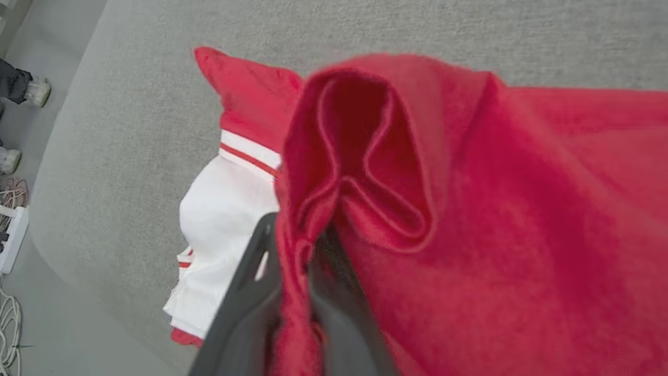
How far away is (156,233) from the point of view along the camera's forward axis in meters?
0.311

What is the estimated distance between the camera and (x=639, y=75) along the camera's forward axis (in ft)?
0.529

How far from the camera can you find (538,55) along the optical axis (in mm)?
183

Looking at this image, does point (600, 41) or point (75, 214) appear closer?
point (600, 41)

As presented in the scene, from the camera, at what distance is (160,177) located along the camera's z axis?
320 millimetres

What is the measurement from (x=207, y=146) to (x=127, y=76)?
0.183 m

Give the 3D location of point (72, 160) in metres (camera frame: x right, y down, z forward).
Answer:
(-0.290, -0.030, 0.433)

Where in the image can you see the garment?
[588,265]

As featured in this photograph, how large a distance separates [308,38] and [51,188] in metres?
0.377

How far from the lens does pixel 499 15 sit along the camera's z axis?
0.648ft

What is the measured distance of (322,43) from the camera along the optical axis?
0.833ft

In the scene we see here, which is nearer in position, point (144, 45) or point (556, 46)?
point (556, 46)

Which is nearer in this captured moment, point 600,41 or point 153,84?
point 600,41

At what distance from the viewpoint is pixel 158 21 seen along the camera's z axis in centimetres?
40.0

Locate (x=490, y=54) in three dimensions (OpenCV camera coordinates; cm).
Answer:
(6.8, -5.9, 19.4)

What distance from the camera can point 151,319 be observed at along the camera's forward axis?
29.8 centimetres

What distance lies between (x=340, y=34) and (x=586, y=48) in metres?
0.125

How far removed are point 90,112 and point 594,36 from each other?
0.455m
